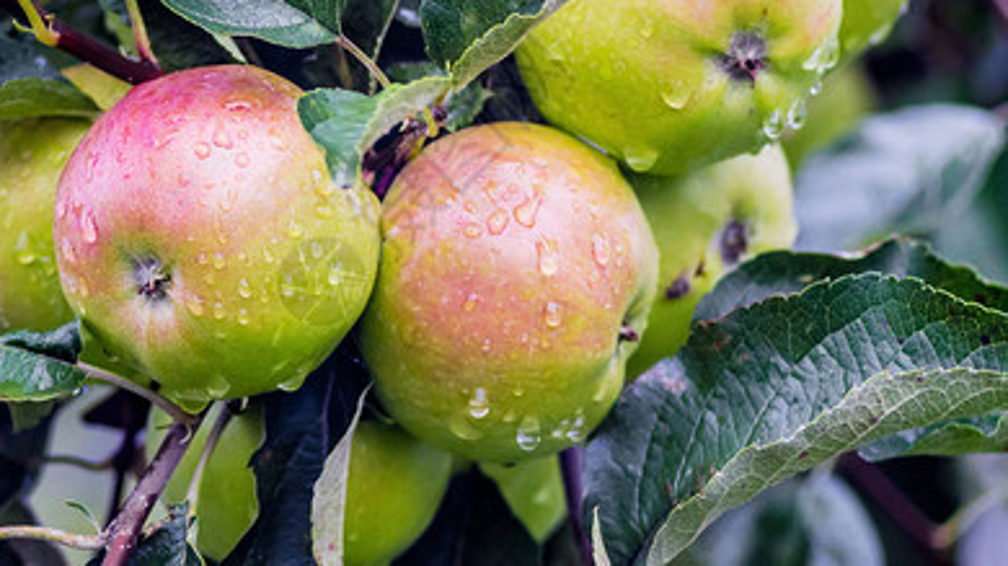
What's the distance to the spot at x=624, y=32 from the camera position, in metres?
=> Around 0.415 metres
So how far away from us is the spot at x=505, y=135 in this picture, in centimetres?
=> Around 42.4 centimetres
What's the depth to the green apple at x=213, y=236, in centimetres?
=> Around 38.1 centimetres
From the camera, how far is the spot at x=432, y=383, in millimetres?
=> Around 412 millimetres
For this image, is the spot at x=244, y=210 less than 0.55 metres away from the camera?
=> Yep
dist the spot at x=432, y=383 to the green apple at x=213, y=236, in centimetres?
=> Around 6.5 centimetres
